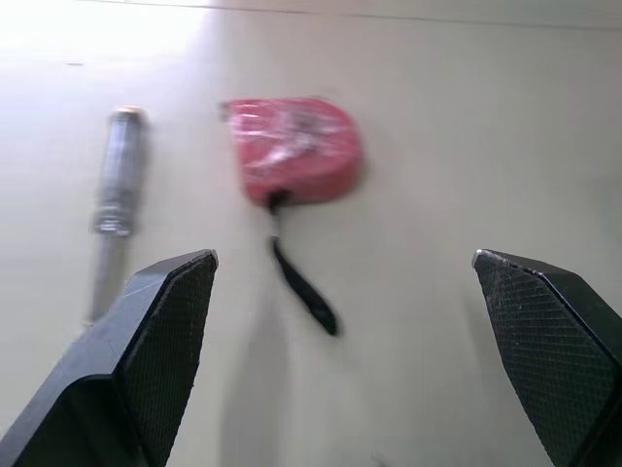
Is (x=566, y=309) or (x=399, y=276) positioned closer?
(x=566, y=309)

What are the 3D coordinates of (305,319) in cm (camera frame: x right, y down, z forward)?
(-0.2, 3.0, 13.1)

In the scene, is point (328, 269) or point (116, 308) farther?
point (328, 269)

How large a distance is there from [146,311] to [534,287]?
74 mm

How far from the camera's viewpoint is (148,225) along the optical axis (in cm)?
14.8

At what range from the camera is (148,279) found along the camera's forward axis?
0.241 ft

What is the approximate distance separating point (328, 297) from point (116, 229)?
8.4 centimetres

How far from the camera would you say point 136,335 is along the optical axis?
0.201ft

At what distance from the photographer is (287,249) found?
0.485 ft

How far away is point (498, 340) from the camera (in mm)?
92

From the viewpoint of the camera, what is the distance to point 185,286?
0.259 ft

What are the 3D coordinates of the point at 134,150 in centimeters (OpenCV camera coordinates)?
(-7.8, -3.6, 16.8)

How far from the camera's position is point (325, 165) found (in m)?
0.161

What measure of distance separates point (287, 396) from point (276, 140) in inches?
4.05

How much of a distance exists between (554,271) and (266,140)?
0.403 feet

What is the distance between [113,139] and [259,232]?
0.084m

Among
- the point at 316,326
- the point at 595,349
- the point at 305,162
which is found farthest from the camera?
the point at 305,162

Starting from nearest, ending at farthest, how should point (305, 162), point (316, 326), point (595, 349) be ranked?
point (595, 349)
point (316, 326)
point (305, 162)

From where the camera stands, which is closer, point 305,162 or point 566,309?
point 566,309

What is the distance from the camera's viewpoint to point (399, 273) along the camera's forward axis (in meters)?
0.141

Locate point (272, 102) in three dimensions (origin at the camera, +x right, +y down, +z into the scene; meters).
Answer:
(-0.019, -0.062, 0.183)

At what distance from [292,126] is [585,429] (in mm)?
147

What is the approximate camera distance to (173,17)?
260mm
